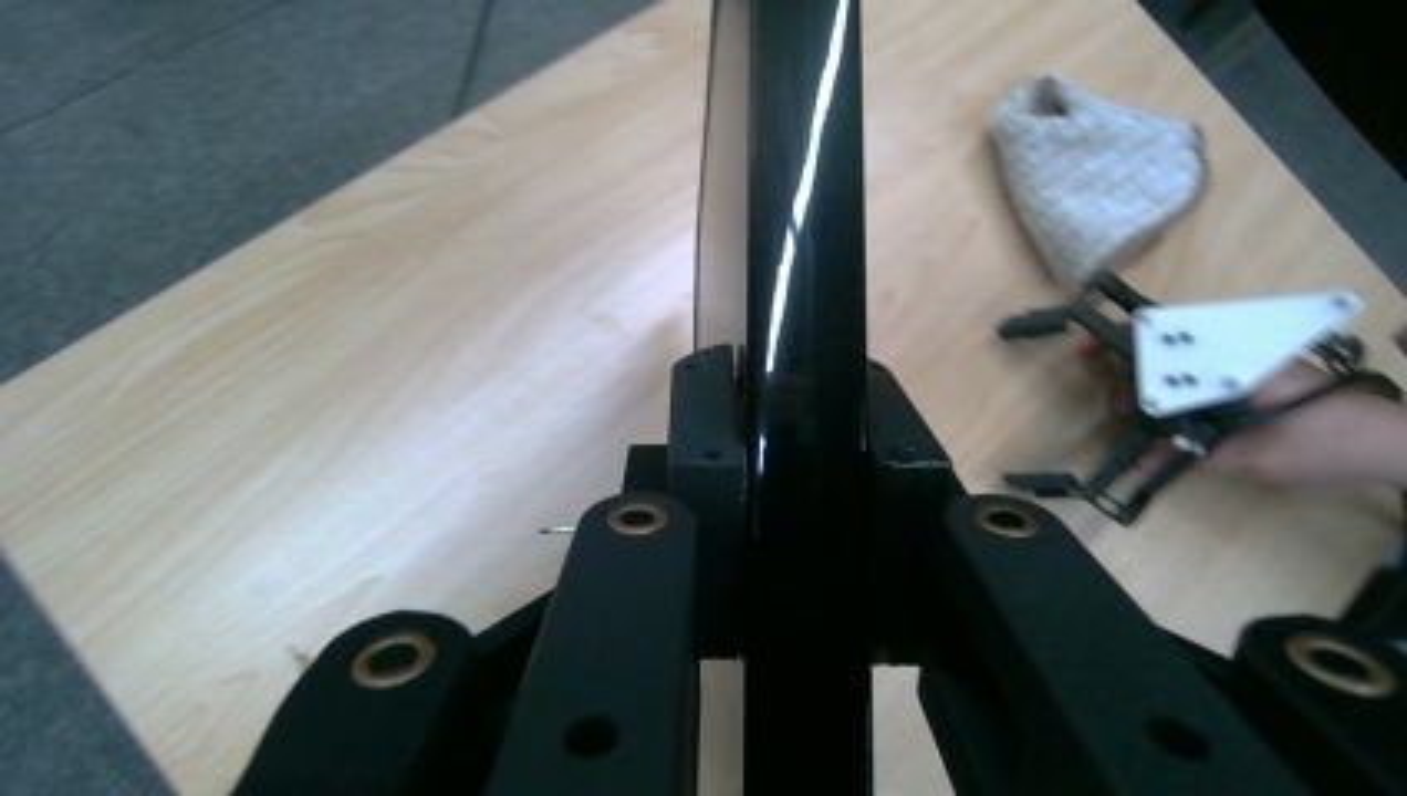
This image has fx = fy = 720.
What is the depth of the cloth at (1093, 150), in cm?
47.8
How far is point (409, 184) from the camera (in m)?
0.425
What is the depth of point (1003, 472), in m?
0.450
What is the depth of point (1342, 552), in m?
0.480
